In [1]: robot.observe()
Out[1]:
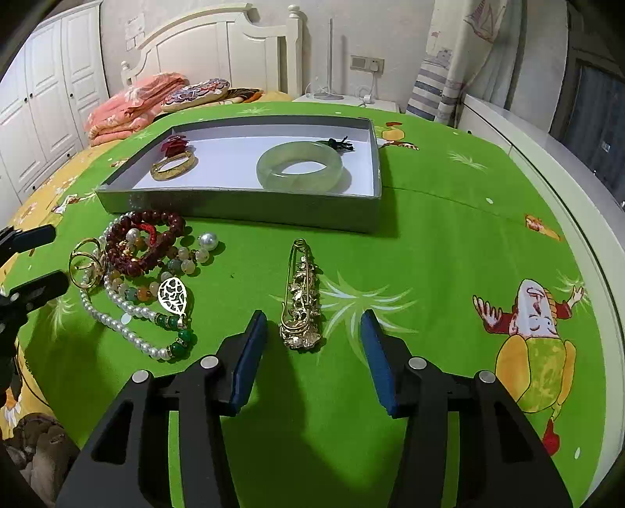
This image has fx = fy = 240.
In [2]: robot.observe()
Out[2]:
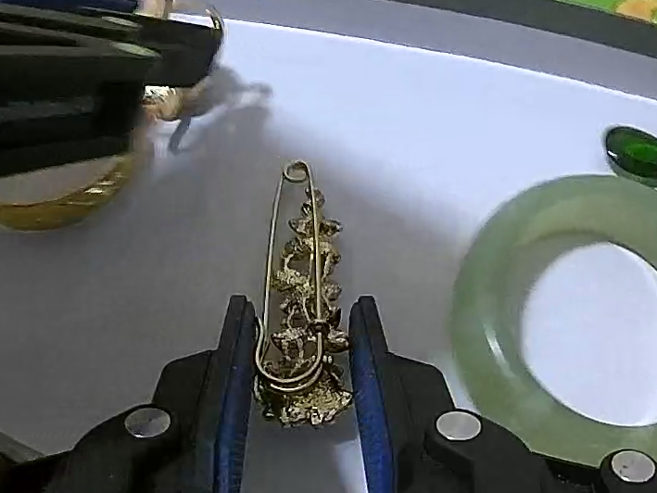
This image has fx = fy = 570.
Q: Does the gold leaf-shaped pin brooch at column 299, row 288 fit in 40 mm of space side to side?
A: yes
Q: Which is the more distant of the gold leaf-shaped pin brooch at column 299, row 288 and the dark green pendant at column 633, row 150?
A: the dark green pendant
